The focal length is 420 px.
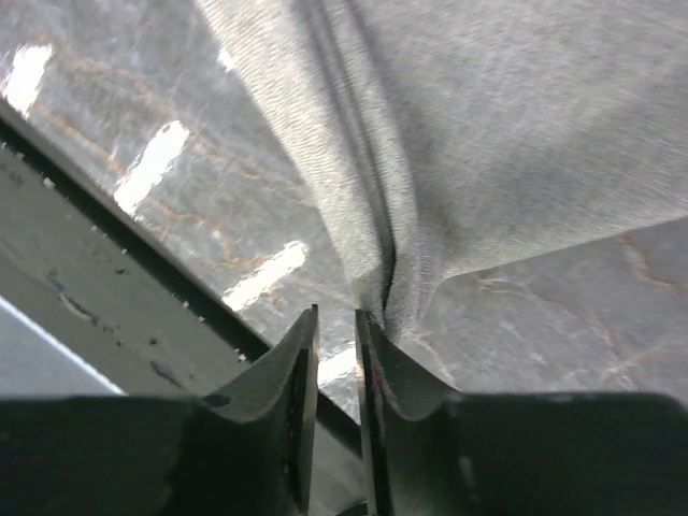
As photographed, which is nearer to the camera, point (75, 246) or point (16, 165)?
point (16, 165)

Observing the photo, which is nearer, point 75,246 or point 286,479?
point 286,479

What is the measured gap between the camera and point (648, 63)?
11.7 cm

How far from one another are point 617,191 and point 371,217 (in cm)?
8.0

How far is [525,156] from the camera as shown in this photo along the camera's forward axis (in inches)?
5.48

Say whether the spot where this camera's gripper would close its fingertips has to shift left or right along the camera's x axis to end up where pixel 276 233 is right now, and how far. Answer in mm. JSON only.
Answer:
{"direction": "left", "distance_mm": 27}

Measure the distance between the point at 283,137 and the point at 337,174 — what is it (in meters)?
0.026

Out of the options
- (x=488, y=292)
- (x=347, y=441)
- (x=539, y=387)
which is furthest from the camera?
(x=347, y=441)

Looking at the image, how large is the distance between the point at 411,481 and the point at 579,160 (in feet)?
0.401

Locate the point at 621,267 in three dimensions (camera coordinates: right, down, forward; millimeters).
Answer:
(103, 3, 153)

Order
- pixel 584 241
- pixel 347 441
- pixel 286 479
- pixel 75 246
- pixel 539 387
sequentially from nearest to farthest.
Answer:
pixel 286 479, pixel 584 241, pixel 539 387, pixel 75 246, pixel 347 441

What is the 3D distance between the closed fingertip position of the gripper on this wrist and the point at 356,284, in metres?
0.021

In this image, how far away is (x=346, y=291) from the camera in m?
0.195

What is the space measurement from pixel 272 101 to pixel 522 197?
94 millimetres

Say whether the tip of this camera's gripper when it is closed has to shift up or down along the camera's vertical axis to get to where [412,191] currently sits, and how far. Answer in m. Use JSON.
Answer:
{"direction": "up", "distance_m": 0.045}

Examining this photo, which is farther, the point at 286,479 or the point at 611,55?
the point at 611,55

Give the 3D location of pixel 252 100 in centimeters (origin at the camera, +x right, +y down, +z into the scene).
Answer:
(-3.4, -5.9, 15.6)

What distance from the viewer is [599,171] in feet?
0.438

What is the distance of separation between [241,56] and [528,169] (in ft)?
0.345

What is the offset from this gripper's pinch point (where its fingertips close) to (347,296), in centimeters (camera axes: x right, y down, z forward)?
(0.5, -0.4, 4.7)

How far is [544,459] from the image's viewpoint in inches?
1.23

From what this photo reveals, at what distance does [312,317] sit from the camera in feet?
0.439

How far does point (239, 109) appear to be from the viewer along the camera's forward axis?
160mm

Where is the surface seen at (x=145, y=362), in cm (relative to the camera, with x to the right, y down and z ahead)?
(-12.6, 6.6, 26.8)

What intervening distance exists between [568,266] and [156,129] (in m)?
0.174

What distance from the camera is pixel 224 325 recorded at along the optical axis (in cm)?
23.5

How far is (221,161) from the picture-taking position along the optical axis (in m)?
0.174
